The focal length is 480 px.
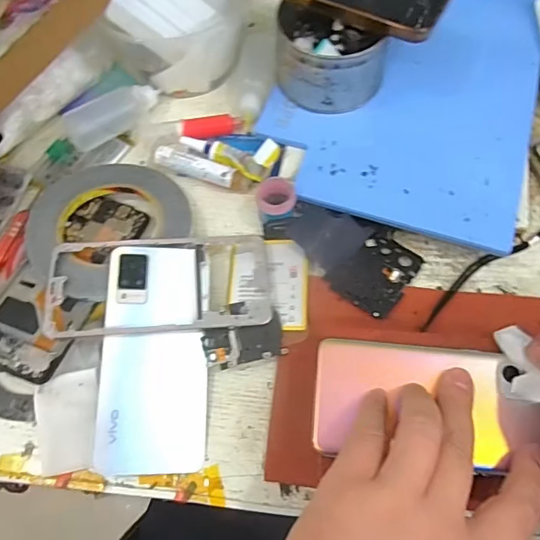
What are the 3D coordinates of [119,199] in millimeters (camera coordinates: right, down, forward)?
(-128, -60, 404)

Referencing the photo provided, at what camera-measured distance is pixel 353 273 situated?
1.202 feet

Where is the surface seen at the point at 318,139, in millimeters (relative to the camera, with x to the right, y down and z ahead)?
(41, -110, 401)

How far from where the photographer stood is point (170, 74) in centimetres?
44.0

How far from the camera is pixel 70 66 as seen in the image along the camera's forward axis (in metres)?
0.424

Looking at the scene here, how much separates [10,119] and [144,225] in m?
0.148

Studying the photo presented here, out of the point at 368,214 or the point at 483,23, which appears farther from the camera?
the point at 483,23

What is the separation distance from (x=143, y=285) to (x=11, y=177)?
0.562ft

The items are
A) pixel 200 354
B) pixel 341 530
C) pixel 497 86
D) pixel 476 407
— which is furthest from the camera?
pixel 497 86

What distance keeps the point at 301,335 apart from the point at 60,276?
0.587 feet

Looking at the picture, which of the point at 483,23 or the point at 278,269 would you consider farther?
the point at 483,23

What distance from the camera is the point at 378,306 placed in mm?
352

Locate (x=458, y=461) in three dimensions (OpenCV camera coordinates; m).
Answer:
(0.097, 0.098, 0.245)

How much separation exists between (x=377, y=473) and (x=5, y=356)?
0.254m

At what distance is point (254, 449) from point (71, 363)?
5.69 inches

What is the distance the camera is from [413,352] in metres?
0.307

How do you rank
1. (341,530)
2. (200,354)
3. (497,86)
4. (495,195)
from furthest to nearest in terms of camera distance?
1. (497,86)
2. (495,195)
3. (200,354)
4. (341,530)

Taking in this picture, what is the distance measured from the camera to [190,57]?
422mm

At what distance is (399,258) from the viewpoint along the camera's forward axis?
37.3 cm

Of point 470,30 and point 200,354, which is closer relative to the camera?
point 200,354

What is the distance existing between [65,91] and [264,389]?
31.9 centimetres

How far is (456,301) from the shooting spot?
13.98 inches

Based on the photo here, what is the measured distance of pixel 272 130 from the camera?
0.409 meters
